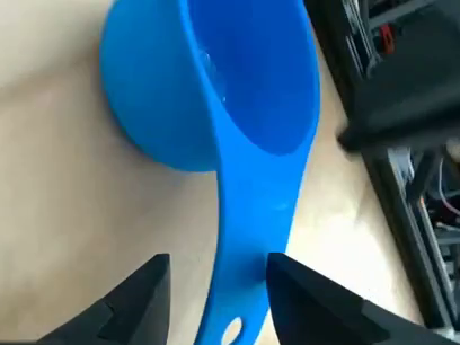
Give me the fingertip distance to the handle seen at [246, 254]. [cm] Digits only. 1.2
